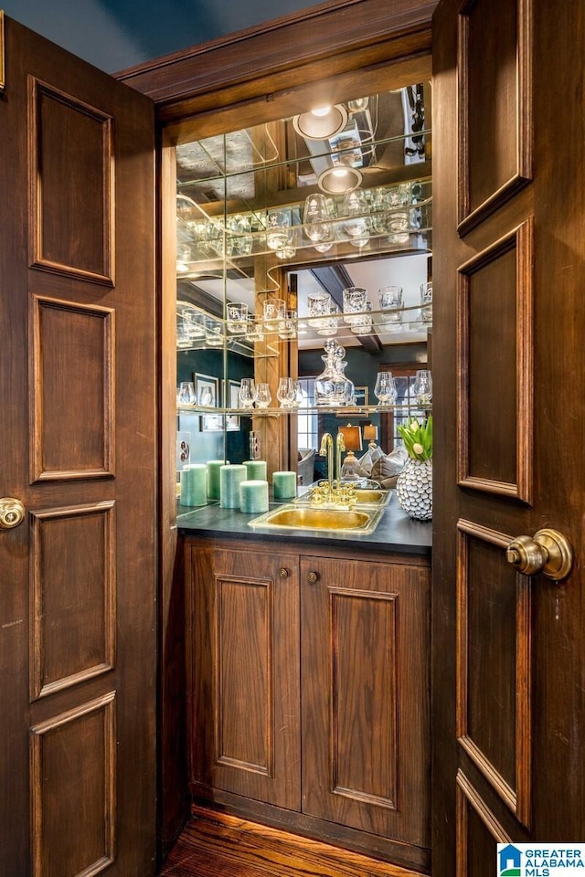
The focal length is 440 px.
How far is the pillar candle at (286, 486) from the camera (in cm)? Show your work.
Opposite edges: (284, 471), (284, 501)
Actual size ~ 14.8 cm
Apparent size = 501 - 471 = 30 px
Distance = focal length * actual size / apparent size = 440 * 14.8 / 30 = 217.1 cm
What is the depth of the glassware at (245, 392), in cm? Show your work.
Opposite edges: (247, 378), (246, 409)
Actual size ~ 15.5 cm
Apparent size = sqrt((247 - 246)**2 + (409 - 378)**2) = 31 px
Distance = focal length * actual size / apparent size = 440 * 15.5 / 31 = 220.0 cm
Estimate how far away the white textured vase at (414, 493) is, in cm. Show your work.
Opposite edges: (413, 458), (413, 519)
Actual size ~ 22.7 cm
Apparent size = 519 - 458 = 61 px
Distance = focal length * actual size / apparent size = 440 * 22.7 / 61 = 163.7 cm
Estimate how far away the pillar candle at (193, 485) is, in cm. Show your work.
Opposite edges: (193, 464), (193, 507)
Actual size ~ 19.4 cm
Apparent size = 507 - 464 = 43 px
Distance = focal length * actual size / apparent size = 440 * 19.4 / 43 = 198.5 cm
